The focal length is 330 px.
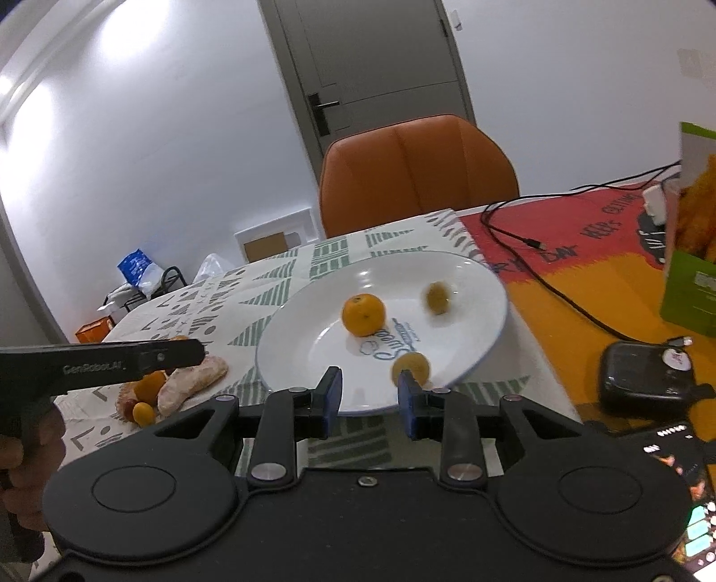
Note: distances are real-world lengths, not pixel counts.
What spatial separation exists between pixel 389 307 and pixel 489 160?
1.876 feet

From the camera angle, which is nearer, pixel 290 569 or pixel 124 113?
pixel 290 569

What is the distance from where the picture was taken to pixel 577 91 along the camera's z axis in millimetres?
659

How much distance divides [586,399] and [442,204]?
67.5cm

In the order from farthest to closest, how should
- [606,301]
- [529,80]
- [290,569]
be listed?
1. [529,80]
2. [606,301]
3. [290,569]

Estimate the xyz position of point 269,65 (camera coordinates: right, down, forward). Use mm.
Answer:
(-498, -1165, 1338)

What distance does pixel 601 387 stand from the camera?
0.167 meters

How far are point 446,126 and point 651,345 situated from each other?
0.735m

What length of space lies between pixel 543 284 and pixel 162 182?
6.487ft

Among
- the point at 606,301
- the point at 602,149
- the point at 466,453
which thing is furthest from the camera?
the point at 602,149

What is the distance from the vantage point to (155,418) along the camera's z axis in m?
0.272

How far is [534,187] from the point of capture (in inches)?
45.49

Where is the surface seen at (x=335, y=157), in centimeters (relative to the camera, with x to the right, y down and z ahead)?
(-7.6, -32.5, 73.6)

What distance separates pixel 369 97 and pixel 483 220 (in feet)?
4.366

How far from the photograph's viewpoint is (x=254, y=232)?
173.0cm

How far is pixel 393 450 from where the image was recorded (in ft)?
0.636

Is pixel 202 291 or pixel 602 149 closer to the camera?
pixel 202 291

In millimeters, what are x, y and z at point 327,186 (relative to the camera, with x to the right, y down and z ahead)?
(-91, -244, 717)

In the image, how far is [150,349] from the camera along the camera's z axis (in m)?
0.153

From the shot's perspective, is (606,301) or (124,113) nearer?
(606,301)

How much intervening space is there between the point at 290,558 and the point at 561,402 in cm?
19.1

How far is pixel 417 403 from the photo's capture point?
0.098m

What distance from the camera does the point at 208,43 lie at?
4.037 feet
